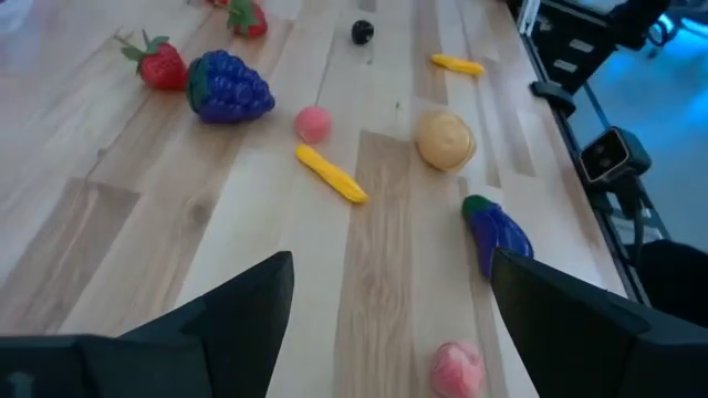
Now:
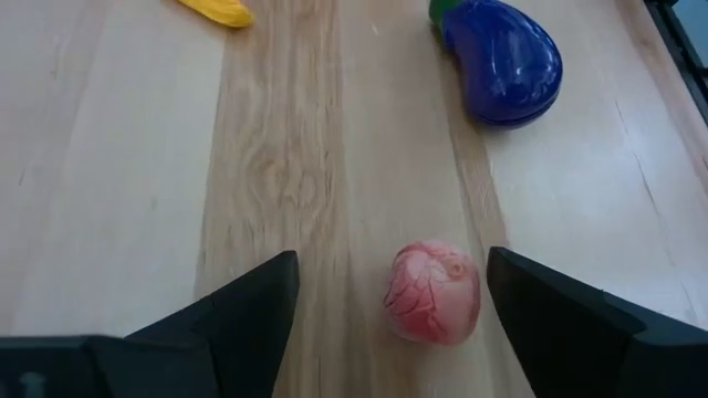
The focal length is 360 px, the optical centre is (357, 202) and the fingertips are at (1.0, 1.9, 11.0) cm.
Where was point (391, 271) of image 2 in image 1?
[437, 354]
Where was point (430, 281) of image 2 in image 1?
[460, 363]
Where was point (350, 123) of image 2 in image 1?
[415, 266]
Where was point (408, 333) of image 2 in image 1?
[447, 390]
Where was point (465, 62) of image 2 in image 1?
[482, 242]
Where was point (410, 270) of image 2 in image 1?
[450, 355]
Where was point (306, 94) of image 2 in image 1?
[392, 245]
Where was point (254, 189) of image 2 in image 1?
[364, 296]
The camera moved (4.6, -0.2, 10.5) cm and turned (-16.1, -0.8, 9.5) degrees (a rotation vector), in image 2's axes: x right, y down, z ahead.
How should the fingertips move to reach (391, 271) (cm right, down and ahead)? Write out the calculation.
Match in image 1: (437, 354)
Lens distortion: small
Without the rotation = (437, 354) rotated by (16.1, 0.8, -9.5) degrees = (451, 231)
Shift in x = 451 − 391 = 60 px
Pixels from centre = 451 − 357 = 94 px
Depth = (focal length × move right − pixels from centre × move ahead) / shift = (360 × 4.6 − 94 × 10.5) / 60 = (1656 − 987) / 60 = 669 / 60 = 11.2 cm
Right of the camera = (x − centre x) × depth / focal length = (391 − 357) × 11.2 / 360 = 1.1 cm
Down from the camera = (y − centre y) × depth / focal length = (271 − 202) × 11.2 / 360 = 2.1 cm
Offset = (right, down, depth) − fingertips = (1.1, 2.1, 11.2) − (1.0, 1.9, 11.0) = (0.1, 0.2, 0.2) cm
Between the fingers? yes
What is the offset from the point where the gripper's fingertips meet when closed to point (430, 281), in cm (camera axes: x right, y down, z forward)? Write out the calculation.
Match in image 1: (460, 363)
Lens distortion: small
Without the rotation = (460, 363) rotated by (16.1, 0.8, -9.5) degrees = (473, 236)
Shift in y = 236 − 281 = -45 px
Pixels from centre = 236 − 202 = 34 px
Depth = (focal length × move down − pixels from centre × move ahead) / shift = (360 × (-0.2) − 34 × 10.5) / (-45) = (-72 − 357) / (-45) = -429 / (-45) = 9.5 cm
Right of the camera = (x − centre x) × depth / focal length = (430 − 357) × 9.5 / 360 = 1.9 cm
Down from the camera = (y − centre y) × depth / focal length = (281 − 202) × 9.5 / 360 = 2.1 cm
Offset = (right, down, depth) − fingertips = (1.9, 2.1, 9.5) − (1.0, 1.9, 11.0) = (0.9, 0.2, -1.5) cm
Between the fingers? yes
